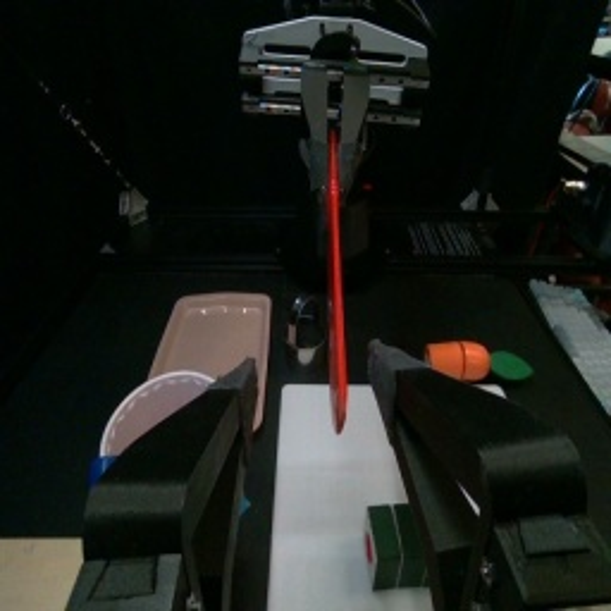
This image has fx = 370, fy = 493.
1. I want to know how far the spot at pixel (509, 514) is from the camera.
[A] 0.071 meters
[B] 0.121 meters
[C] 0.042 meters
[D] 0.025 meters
[A] 0.071 meters
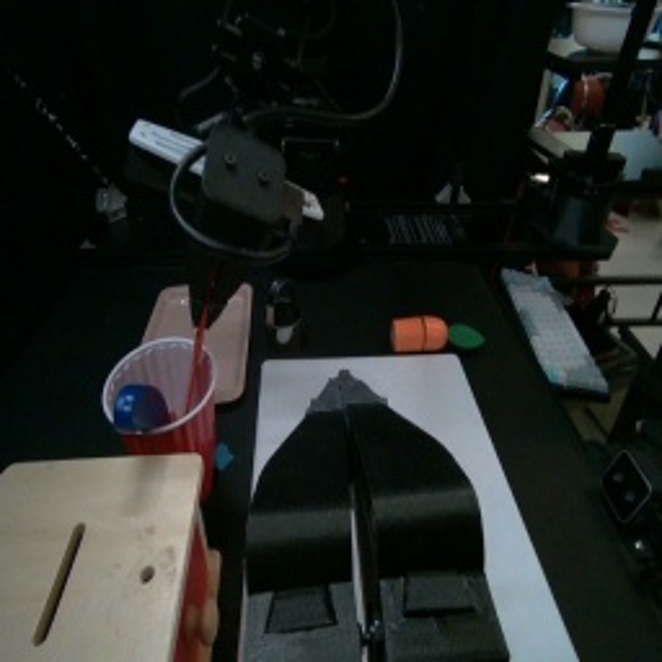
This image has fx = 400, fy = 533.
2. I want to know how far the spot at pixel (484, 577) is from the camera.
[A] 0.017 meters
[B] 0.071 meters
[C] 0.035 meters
[B] 0.071 meters
